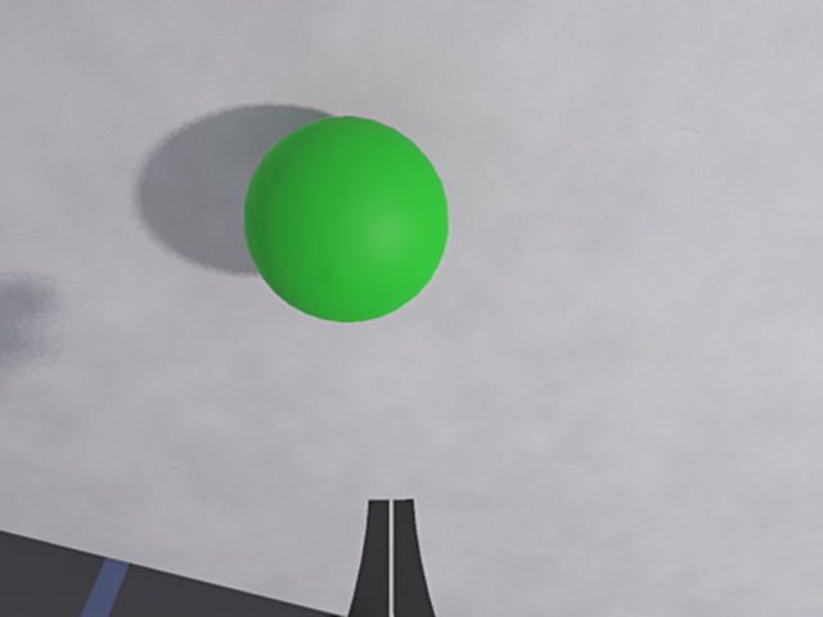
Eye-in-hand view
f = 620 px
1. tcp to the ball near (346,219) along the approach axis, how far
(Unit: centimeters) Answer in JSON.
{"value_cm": 7.4}
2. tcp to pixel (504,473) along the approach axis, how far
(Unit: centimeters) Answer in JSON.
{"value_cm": 13.0}
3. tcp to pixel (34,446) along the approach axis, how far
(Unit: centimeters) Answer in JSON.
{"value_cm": 14.1}
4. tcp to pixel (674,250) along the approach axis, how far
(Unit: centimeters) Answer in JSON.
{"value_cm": 13.0}
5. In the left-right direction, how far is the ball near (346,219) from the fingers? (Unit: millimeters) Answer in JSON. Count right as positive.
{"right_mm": -12}
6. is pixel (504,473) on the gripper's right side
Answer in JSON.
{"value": true}
